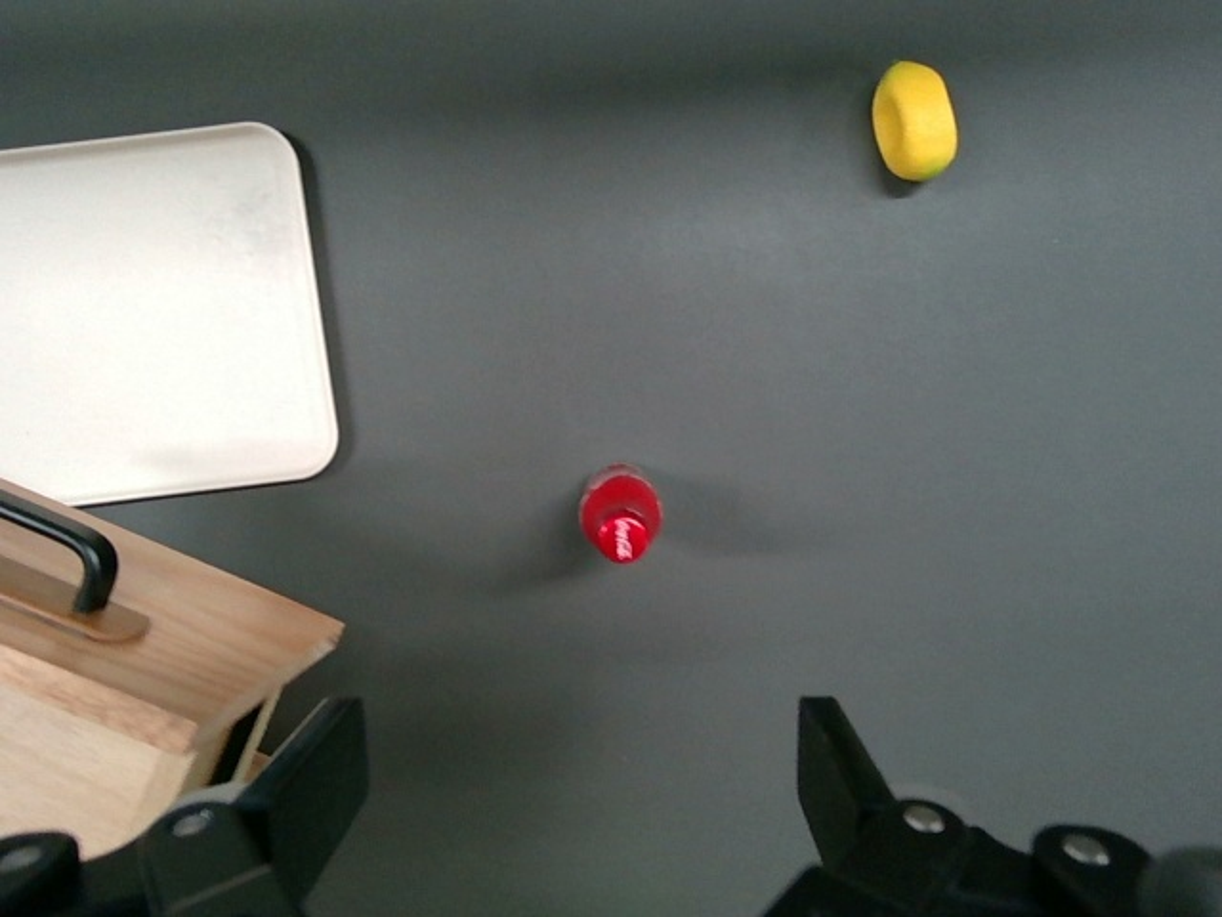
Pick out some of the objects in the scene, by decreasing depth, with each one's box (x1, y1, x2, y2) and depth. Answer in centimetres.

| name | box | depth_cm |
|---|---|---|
| white tray | [0, 124, 338, 504] | 56.3 |
| yellow lemon | [873, 61, 959, 181] | 50.9 |
| red bottle | [579, 464, 663, 564] | 40.7 |
| wooden box | [0, 481, 342, 858] | 28.4 |

